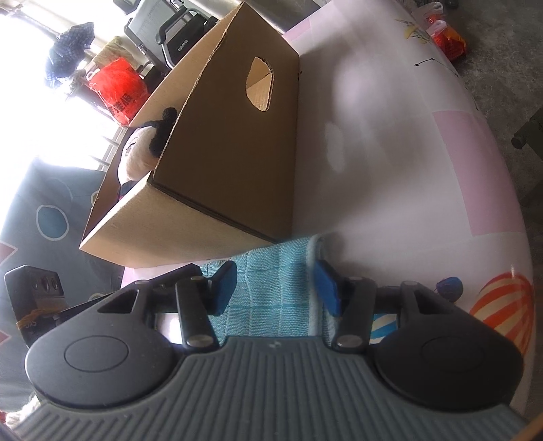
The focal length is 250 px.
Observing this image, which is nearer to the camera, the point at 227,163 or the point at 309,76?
the point at 227,163

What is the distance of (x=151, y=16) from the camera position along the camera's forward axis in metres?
1.180

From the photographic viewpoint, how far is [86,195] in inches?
49.64

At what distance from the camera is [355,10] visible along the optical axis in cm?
25.8

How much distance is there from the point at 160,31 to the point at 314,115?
44.40 inches

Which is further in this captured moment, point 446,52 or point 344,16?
point 446,52

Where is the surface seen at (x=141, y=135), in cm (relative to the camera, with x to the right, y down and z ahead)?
(-23.2, -13.2, 38.3)

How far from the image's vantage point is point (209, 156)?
154mm

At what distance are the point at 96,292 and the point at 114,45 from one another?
2145 millimetres

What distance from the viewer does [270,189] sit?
0.638ft

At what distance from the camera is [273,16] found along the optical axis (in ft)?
2.068

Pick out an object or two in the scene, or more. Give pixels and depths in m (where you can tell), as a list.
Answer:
- towel (272,285)
- pink table (407,163)
- box (217,170): 0.158 m

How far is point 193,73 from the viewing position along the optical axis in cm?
34.8

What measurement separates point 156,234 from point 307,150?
150 millimetres

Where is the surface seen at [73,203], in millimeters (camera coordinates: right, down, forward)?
(-1217, -53, 1183)

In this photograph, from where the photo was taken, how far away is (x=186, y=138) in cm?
14.2

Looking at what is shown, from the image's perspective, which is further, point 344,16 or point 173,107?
point 173,107

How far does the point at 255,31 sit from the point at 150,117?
0.311 meters
